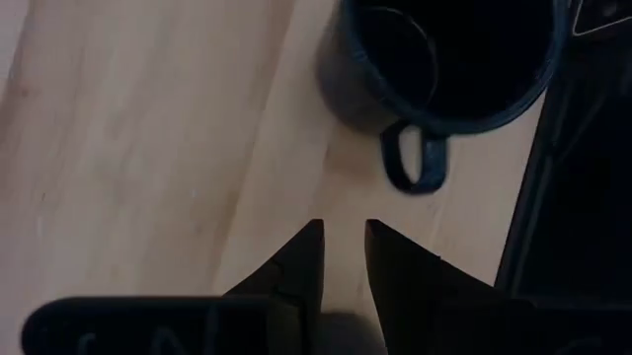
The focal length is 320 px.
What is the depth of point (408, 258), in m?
0.074
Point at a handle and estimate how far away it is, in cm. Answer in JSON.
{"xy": [431, 146], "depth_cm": 14.6}
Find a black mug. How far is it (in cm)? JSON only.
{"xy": [437, 65], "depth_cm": 22.0}
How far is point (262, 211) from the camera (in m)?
0.209
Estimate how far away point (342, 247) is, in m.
0.221
